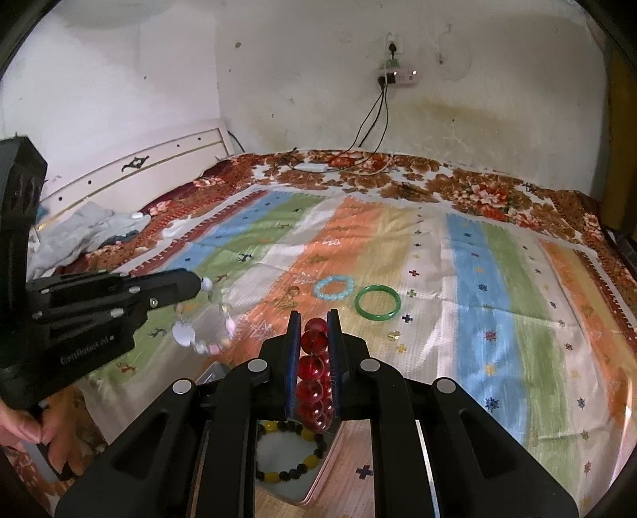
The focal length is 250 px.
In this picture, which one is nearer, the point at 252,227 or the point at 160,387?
the point at 160,387

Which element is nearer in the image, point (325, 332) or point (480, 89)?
point (325, 332)

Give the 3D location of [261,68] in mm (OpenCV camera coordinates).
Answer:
(-288, -990, 947)

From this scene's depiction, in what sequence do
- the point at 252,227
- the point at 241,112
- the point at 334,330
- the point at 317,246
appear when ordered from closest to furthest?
the point at 334,330 < the point at 317,246 < the point at 252,227 < the point at 241,112

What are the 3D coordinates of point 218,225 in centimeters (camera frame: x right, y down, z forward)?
(-27.5, -9.9, 63.8)

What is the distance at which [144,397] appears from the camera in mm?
217

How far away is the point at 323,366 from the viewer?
4.31 inches

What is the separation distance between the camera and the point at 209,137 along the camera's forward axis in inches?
43.78

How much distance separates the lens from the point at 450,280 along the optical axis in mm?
400

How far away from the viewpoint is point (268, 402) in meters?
0.064

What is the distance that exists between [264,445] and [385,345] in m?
0.198

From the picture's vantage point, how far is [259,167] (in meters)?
1.060

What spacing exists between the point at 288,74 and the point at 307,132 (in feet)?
1.077

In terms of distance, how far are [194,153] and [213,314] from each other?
1041 millimetres

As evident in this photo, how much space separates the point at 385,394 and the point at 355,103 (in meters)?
1.139

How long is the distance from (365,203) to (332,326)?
660 mm

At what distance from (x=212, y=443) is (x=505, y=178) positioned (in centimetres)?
117.7

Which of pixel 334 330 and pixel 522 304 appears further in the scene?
pixel 522 304

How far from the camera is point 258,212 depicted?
2.290 ft

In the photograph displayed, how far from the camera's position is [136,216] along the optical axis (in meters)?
0.666

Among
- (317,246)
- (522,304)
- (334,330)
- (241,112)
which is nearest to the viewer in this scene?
(334,330)

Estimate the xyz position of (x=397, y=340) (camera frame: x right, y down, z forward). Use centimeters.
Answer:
(11.0, 10.8, 31.1)

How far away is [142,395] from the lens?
0.220 m
